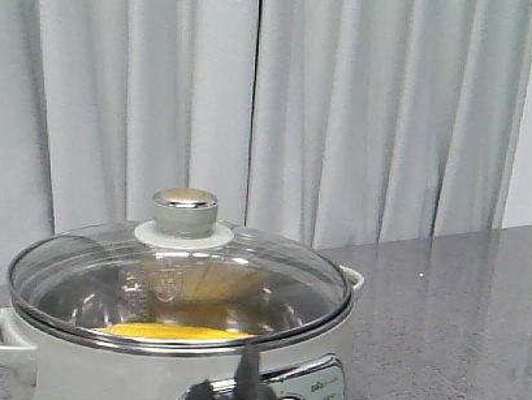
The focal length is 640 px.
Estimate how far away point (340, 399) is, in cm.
40.8
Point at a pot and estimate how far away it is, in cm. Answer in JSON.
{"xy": [100, 387], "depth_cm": 36.1}
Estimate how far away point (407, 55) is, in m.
1.000
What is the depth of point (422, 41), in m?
1.001
